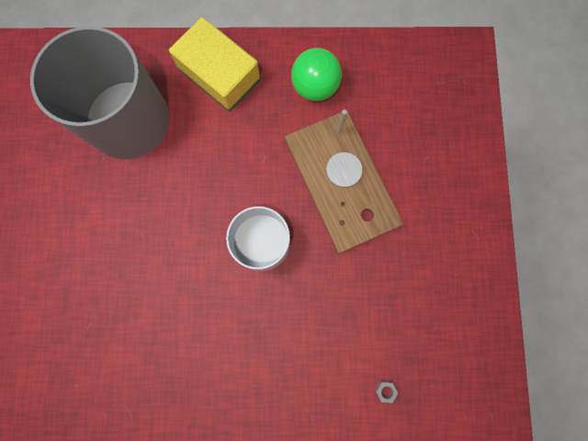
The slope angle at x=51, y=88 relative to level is 89 degrees.
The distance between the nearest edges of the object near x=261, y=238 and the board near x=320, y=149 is 41 millimetres.
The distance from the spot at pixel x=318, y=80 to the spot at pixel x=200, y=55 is 135 millimetres.
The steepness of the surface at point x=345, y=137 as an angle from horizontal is 1 degree.
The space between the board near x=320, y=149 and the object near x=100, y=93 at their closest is 138 millimetres.
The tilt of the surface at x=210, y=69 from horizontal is 0 degrees.
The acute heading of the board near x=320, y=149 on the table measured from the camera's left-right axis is 66 degrees.
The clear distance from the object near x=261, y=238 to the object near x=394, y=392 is 163 millimetres.
